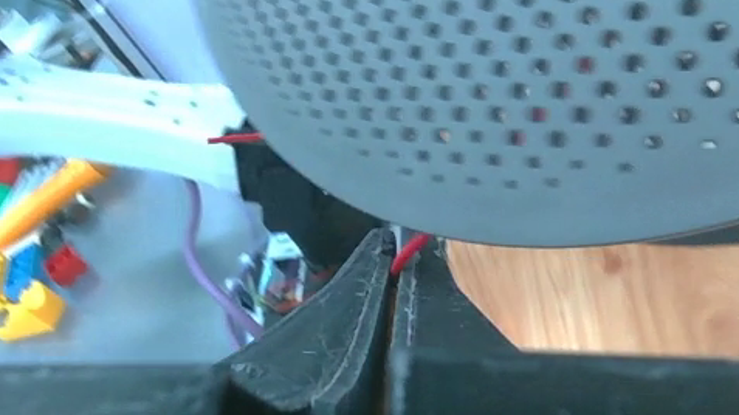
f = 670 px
Input: Should the end effector go left or right so it's aligned with the perforated flange @ <626, 34>?
Output: Right.
Input: How far from the camera would you say the perforated flange @ <626, 34> is?
Output: 0.082 m.
